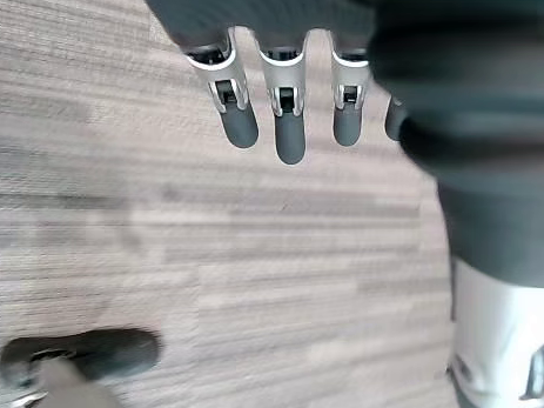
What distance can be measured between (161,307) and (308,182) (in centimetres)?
30.4

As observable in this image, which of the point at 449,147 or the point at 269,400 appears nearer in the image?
the point at 449,147

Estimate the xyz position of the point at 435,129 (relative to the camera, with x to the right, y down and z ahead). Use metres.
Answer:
(0.030, -0.013, 0.060)

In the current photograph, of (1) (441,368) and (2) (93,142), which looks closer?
(2) (93,142)

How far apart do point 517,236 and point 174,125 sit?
536 millimetres

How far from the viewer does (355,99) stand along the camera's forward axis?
14.7cm

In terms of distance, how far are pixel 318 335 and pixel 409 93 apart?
64.1 cm

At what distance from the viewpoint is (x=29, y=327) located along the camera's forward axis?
49.6 centimetres

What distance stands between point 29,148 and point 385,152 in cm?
56.6

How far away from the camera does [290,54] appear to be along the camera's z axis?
0.379 ft

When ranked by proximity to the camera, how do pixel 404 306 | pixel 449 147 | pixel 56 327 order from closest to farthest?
1. pixel 449 147
2. pixel 56 327
3. pixel 404 306

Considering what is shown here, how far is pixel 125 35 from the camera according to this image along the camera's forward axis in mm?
521

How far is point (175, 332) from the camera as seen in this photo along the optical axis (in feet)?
1.827

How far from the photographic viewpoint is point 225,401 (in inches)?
23.01

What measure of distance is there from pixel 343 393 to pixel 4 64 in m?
0.731

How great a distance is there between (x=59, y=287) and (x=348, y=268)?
0.448 meters

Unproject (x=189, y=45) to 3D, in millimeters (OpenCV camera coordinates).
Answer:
(-21, -41, 95)

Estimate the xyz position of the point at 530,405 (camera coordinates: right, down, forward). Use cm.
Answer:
(6.7, 5.2, 8.3)

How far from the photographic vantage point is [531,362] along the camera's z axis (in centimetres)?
7.7

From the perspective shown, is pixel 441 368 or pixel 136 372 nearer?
pixel 136 372

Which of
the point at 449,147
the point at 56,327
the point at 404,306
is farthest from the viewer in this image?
the point at 404,306

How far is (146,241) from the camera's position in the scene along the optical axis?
1.774 feet

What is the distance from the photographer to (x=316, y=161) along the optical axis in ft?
2.057
